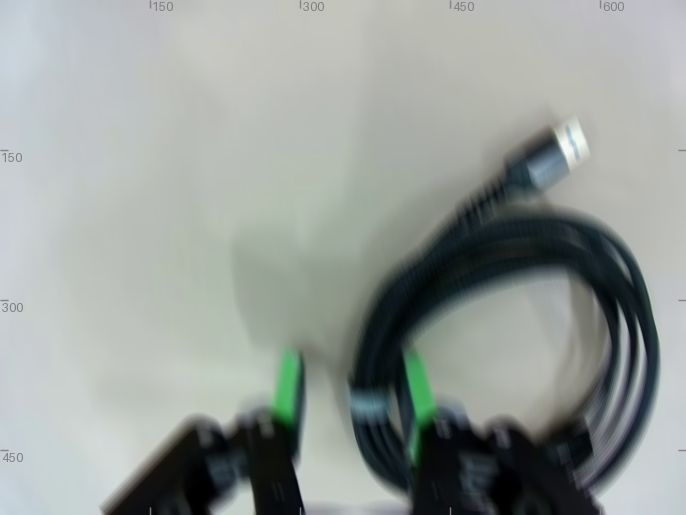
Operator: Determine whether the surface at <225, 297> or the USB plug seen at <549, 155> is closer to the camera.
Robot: The USB plug seen at <549, 155> sits closer.
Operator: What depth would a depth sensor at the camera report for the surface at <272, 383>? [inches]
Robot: The surface at <272, 383> sits about 6.4 inches away.
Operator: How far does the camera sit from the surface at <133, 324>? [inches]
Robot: Estimated at 6.2 inches.
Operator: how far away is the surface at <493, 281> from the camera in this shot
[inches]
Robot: It's about 5.1 inches away.
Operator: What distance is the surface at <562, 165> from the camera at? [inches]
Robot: It's about 4.7 inches away.
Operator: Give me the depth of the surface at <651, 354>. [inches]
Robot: I'd say 5.0 inches.
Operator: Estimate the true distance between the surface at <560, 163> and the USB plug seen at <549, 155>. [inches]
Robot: Around 0.2 inches.
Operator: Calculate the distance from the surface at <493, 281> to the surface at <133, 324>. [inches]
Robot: ~6.0 inches
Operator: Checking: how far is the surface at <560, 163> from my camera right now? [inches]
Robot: It's 4.7 inches away.
